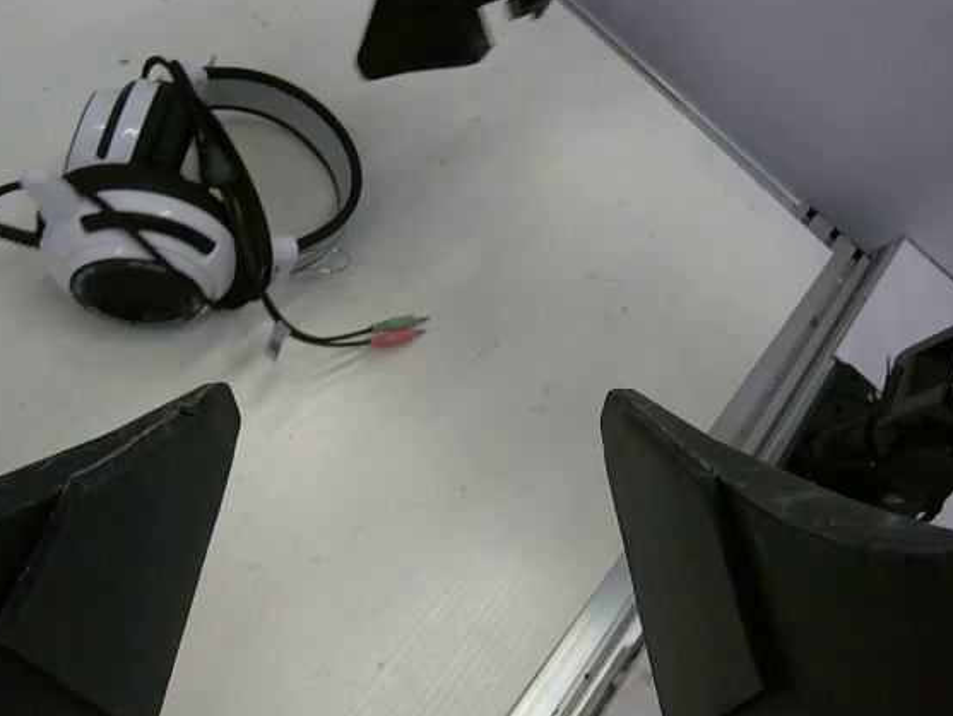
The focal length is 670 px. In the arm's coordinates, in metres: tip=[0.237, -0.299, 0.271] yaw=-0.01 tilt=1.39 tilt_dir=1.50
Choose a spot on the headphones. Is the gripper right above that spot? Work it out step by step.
Headphones: at (163, 218)
Going straight down, the gripper lands at: (280, 569)
Error right in the picture ≈ -0.085 m
Error up in the picture ≈ 0.145 m
Picture right, in the arm's axes = (cos(yaw), sin(yaw)) = (cos(-0.01), sin(-0.01)) = (1.000, -0.010)
Picture up, in the arm's axes = (-sin(yaw), cos(yaw)) = (0.010, 1.000)
Move = error right × picture right + error up × picture up = -0.085 × (1.000, -0.010) + 0.145 × (0.010, 1.000) = (-0.084, 0.146) m
New position = tip + move = (0.237, -0.299) + (-0.084, 0.146) = (0.153, -0.153) m
Distance to move = √((-0.084)² + 0.146²) = 0.168 m
Lined up (within 0.02 m)? 0.168 ≥ 0.02, so no
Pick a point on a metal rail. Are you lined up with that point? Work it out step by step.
Metal rail: at (597, 632)
Going straight down, the gripper lands at: (280, 569)
Error right in the picture ≈ 0.192 m
Error up in the picture ≈ -0.026 m
Picture right, in the arm's axes = (cos(yaw), sin(yaw)) = (cos(-0.01), sin(-0.01)) = (1.000, -0.010)
Picture up, in the arm's axes = (-sin(yaw), cos(yaw)) = (0.010, 1.000)
Move = error right × picture right + error up × picture up = 0.192 × (1.000, -0.010) + (-0.026) × (0.010, 1.000) = (0.192, -0.028) m
New position = tip + move = (0.237, -0.299) + (0.192, -0.028) = (0.429, -0.327) m
Distance to move = √(0.192² + (-0.028)²) = 0.194 m
Lined up (within 0.02 m)? 0.194 ≥ 0.02, so no
